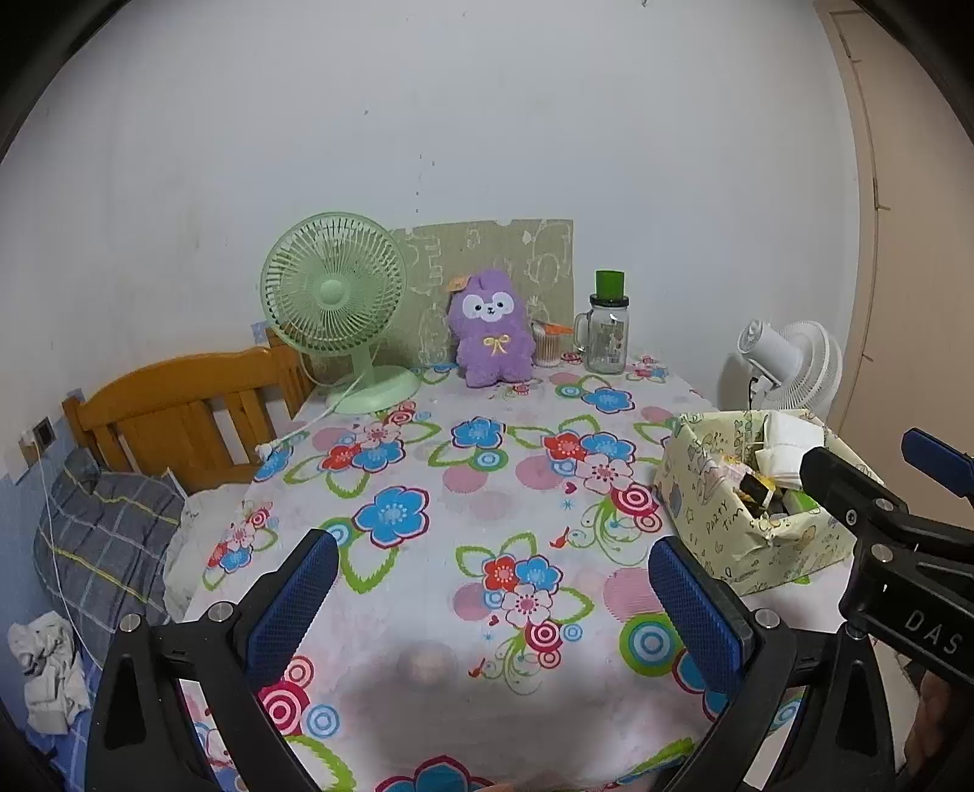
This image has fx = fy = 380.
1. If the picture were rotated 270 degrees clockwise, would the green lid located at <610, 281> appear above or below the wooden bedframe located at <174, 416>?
above
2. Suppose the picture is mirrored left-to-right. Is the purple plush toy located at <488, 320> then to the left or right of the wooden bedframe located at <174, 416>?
left
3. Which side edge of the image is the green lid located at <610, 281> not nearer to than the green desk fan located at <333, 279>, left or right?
left
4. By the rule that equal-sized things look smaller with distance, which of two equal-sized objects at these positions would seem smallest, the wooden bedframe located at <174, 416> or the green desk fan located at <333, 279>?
the wooden bedframe
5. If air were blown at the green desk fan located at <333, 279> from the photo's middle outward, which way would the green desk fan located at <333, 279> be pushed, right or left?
left
